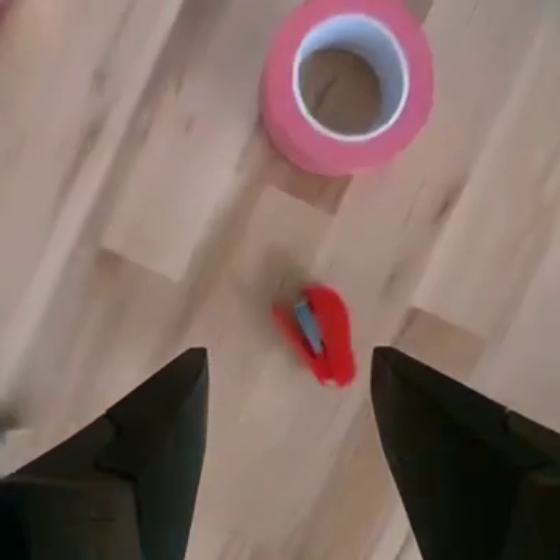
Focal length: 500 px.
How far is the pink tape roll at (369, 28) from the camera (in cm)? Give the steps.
Actual size ≈ 6.0 cm
Edge pixels: (262, 87), (431, 87)
Apparent size = 431 - 262 = 169 px
Depth = focal length · actual size / apparent size = 500 · 6.0 / 169 = 17.8 cm
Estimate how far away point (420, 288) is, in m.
0.205
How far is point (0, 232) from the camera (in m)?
0.189
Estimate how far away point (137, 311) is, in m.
0.196
